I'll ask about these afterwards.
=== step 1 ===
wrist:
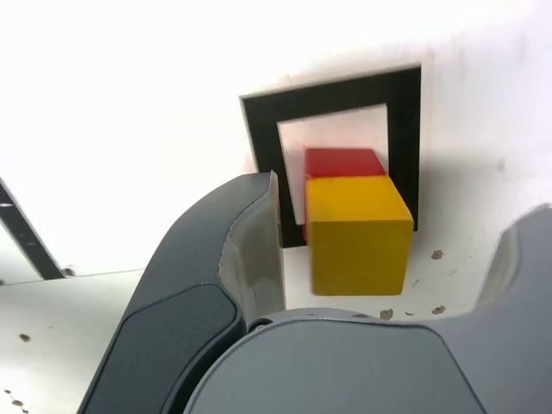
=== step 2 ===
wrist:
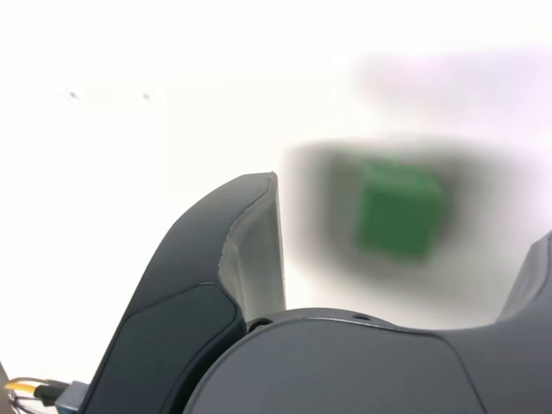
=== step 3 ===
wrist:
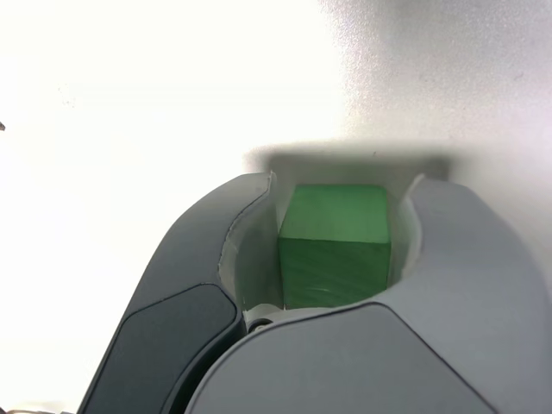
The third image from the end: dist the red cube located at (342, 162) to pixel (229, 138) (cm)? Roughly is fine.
~7 cm

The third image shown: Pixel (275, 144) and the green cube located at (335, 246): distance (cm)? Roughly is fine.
~6 cm

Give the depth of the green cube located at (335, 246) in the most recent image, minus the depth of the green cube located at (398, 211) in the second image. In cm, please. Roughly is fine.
-7 cm

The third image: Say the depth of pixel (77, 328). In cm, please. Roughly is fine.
~27 cm

